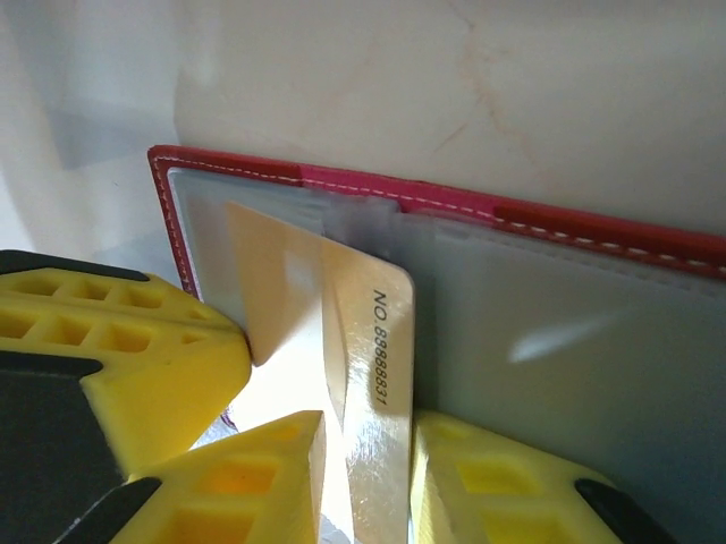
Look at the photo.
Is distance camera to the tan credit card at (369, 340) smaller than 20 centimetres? yes
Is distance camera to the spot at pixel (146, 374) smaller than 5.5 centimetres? no
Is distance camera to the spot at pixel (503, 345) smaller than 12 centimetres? yes
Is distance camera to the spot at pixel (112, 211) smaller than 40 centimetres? yes
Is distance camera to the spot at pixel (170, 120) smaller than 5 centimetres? no
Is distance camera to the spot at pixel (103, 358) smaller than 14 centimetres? yes
